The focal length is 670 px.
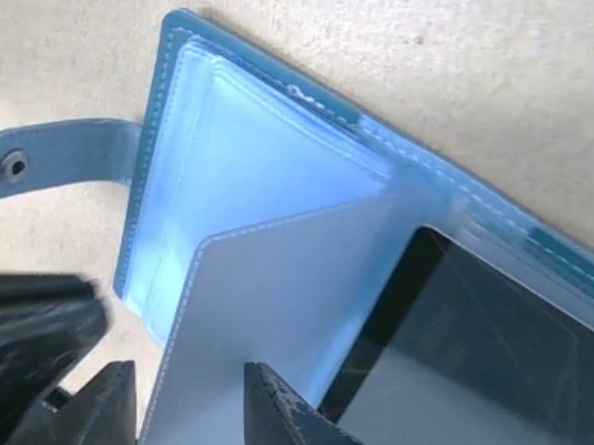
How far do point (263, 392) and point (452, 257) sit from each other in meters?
0.05

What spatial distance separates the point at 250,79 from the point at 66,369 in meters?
0.09

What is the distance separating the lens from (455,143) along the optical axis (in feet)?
0.48

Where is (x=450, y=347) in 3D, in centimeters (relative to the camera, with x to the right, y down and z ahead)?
(3.3, 2.8, 15.1)

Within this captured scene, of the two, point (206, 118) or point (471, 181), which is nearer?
point (471, 181)

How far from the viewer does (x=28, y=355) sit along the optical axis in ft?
0.46

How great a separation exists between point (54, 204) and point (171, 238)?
0.07m

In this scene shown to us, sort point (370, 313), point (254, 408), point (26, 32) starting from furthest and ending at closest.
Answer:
1. point (26, 32)
2. point (370, 313)
3. point (254, 408)

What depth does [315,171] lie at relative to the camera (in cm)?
16.0

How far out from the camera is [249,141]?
0.17 metres

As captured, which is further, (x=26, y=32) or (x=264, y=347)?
(x=26, y=32)

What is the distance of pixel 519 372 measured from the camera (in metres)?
0.14

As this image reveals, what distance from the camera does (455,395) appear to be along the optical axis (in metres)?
0.15

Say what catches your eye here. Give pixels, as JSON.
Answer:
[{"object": "raised clear pocket leaf", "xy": [270, 304]}]

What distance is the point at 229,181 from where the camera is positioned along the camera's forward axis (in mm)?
176

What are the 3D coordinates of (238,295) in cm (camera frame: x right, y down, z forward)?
(-1.1, 1.3, 12.1)

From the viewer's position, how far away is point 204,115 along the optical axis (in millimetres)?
174

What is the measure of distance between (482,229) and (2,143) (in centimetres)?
12.0
